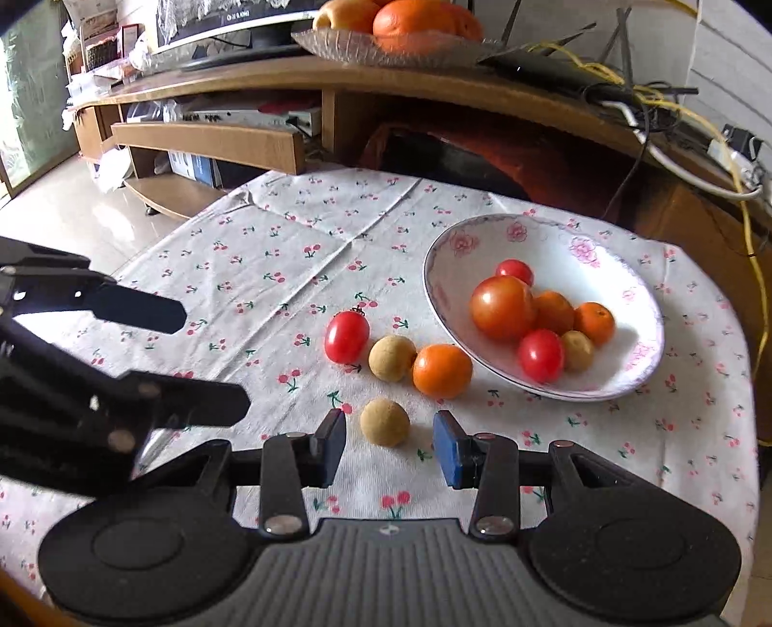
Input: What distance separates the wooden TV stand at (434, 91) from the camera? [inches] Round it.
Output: Its depth is about 11 in.
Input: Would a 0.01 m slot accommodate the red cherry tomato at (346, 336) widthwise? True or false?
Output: false
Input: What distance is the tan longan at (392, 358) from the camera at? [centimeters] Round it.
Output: About 20 cm from the camera.
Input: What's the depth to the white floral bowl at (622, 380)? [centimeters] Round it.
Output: I'd estimate 18 cm.
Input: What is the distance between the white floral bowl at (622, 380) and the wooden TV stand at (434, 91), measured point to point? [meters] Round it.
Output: Estimated: 0.29 m.
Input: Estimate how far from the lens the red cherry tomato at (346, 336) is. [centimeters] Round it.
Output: Around 21 cm.
